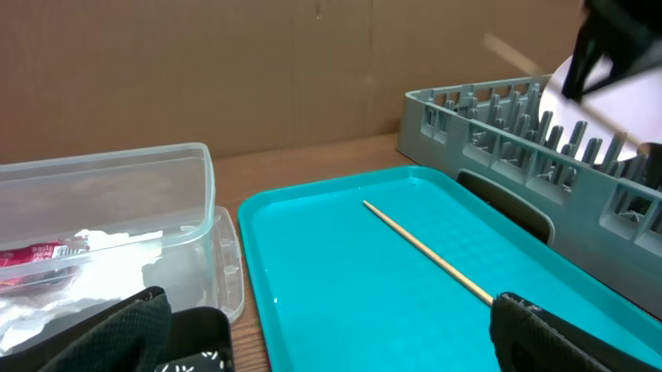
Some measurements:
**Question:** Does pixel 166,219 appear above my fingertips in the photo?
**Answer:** yes

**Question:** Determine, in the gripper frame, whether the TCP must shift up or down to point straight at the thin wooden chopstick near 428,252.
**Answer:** down

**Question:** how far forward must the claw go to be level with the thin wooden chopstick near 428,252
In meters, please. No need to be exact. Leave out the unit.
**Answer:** 0.23

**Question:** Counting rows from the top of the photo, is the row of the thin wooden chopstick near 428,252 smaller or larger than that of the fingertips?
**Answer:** smaller

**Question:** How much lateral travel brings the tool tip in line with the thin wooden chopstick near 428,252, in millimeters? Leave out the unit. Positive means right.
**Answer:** 106

